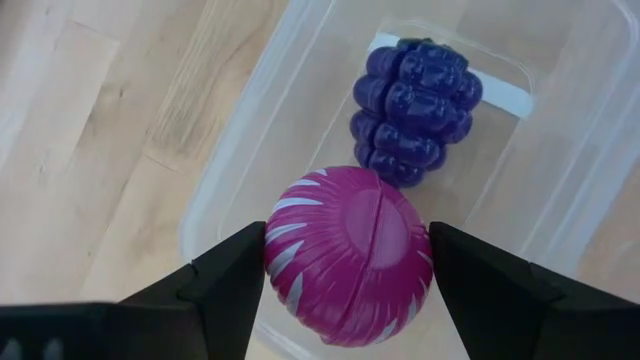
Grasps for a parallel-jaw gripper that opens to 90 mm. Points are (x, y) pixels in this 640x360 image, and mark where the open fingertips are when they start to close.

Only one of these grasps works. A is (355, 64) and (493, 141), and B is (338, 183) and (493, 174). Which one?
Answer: A

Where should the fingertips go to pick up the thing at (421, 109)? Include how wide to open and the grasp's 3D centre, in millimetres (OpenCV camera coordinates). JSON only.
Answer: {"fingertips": [[330, 119], [499, 128]], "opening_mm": 73, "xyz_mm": [39, -26, 143]}

